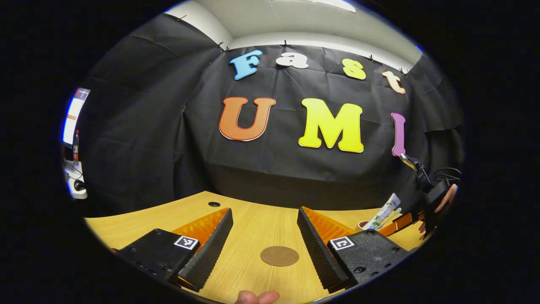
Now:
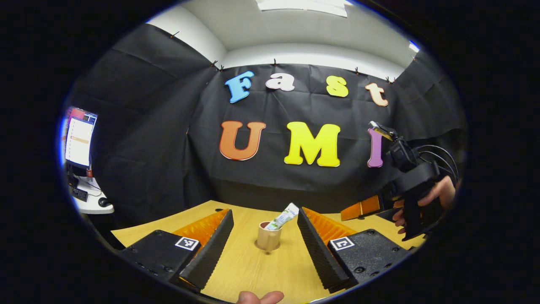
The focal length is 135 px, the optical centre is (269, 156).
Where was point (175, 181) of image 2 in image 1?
[167, 166]
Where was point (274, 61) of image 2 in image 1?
[284, 42]
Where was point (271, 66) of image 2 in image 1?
[281, 46]
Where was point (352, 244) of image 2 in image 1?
on the gripper
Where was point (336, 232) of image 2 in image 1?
on the gripper
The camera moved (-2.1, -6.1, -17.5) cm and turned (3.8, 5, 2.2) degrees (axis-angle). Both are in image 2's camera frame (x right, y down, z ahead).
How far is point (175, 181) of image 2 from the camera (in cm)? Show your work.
In image 1: (167, 166)
Lens distortion: too large to triangulate
Depth ≈ 77.1 cm
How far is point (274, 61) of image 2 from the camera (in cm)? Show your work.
In image 1: (284, 42)
Lens distortion: too large to triangulate
Depth ≈ 101.7 cm
